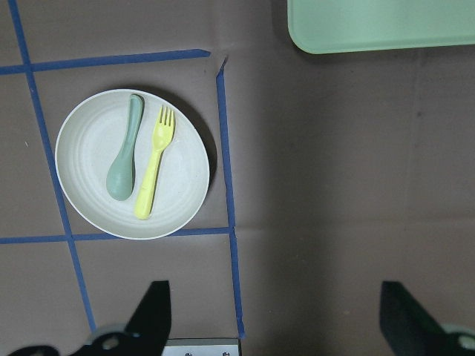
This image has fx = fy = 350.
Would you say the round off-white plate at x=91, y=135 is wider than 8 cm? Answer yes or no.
yes
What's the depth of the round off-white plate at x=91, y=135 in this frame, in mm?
459 mm
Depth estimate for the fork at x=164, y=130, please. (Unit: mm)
445 mm
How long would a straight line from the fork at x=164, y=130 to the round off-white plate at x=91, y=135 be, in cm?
10.1 cm
